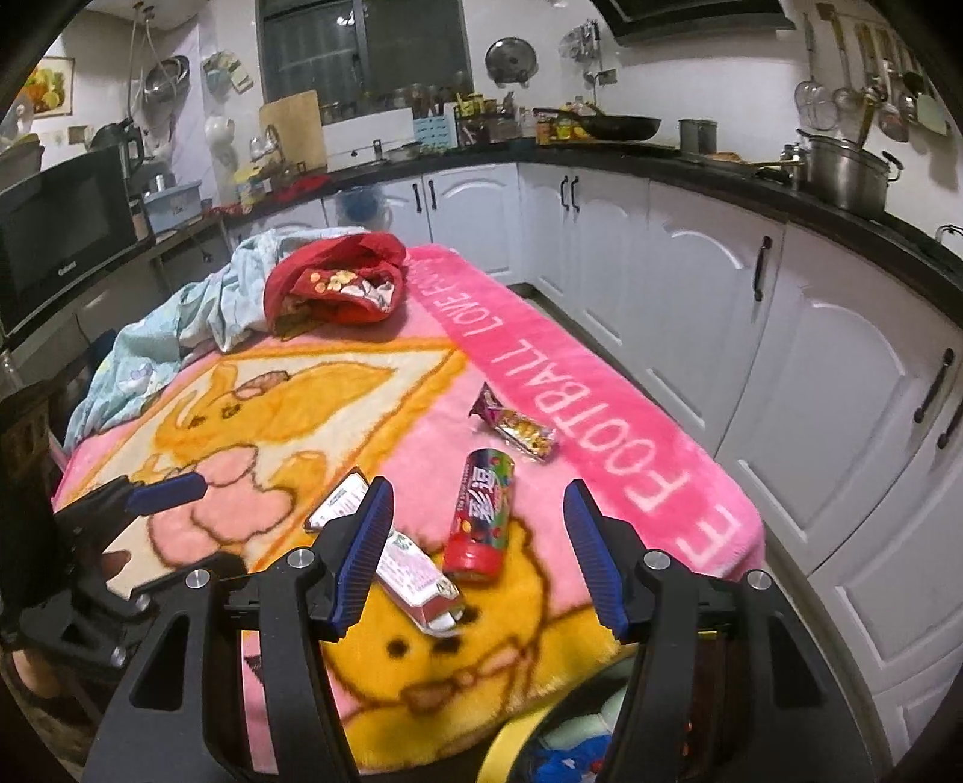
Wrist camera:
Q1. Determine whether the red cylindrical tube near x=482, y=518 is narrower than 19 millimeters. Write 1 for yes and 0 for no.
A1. 0

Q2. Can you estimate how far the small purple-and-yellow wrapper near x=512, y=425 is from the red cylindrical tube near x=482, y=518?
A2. 98 millimeters

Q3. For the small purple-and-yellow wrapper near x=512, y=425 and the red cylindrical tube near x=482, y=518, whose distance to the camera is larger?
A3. the small purple-and-yellow wrapper

